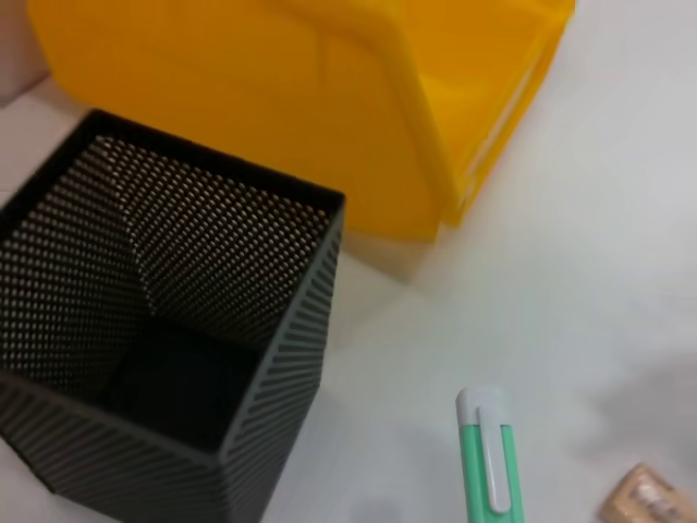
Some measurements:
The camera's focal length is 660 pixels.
**How far away from the viewer does the surface at (x=172, y=374) sit? Measure in millimeters.**
249 millimetres

**What's the z-distance of the surface at (x=349, y=166) from the camera? Measure in millimeters.**
260 millimetres

**What's the distance to the surface at (x=48, y=89) from the camera position? Measure in millimeters.**
340 millimetres

**Which is nearer to us in this shot, the surface at (x=684, y=190) or the surface at (x=423, y=194)?**
The surface at (x=423, y=194)

**Could you estimate how far the surface at (x=253, y=153) is from the camera? Measure in millimeters.**
287 millimetres

